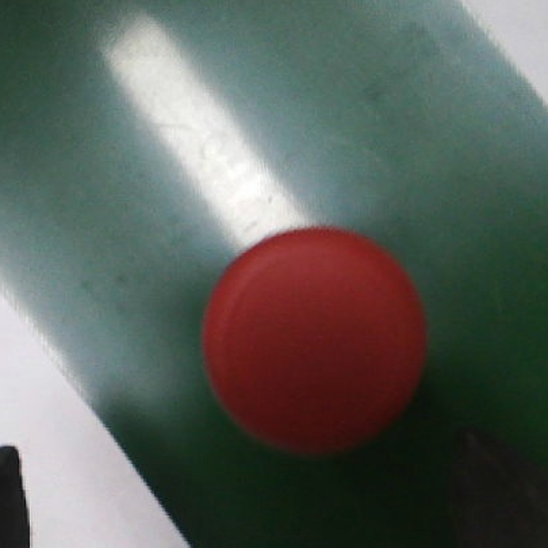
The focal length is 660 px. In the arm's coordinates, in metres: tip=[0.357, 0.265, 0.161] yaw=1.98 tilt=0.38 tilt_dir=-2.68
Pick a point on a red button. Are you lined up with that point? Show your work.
Red button: pixel (314, 330)
Going straight down, the gripper lands at: (251, 424)
Gap right in the image ≈ 0.012 m
Gap up in the image ≈ 0.028 m
Image right, in the arm's axes = (cos(yaw), sin(yaw)) = (cos(1.98), sin(1.98)) = (-0.398, 0.917)
Image up, in the arm's axes = (-sin(yaw), cos(yaw)) = (-0.917, -0.398)
Move = gap right × image right + gap up × image up = 0.012 × (-0.398, 0.917) + 0.028 × (-0.917, -0.398) = (-0.030, 0.000) m
Target = tip + move = (0.357, 0.265) + (-0.030, 0.000) = (0.327, 0.265) m
Length of the move = √((-0.030)² + 0.000²) = 0.030 m
Lined up (within 0.02 m)? 0.030 ≥ 0.02, so no
